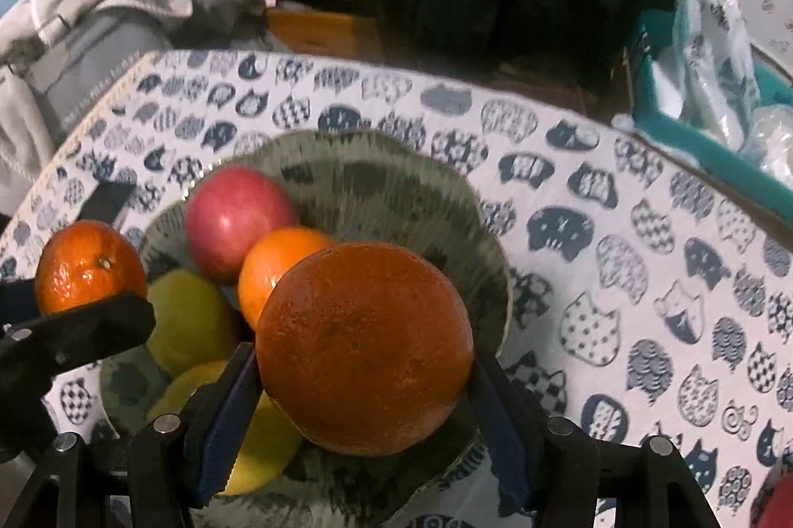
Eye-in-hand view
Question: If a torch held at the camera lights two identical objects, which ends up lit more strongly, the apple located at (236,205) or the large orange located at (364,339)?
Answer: the large orange

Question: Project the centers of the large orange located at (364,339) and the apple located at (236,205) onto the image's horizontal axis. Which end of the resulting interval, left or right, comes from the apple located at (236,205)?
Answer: left

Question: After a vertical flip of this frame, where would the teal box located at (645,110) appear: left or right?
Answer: right

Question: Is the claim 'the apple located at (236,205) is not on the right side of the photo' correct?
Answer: yes

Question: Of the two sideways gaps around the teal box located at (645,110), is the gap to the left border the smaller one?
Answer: no

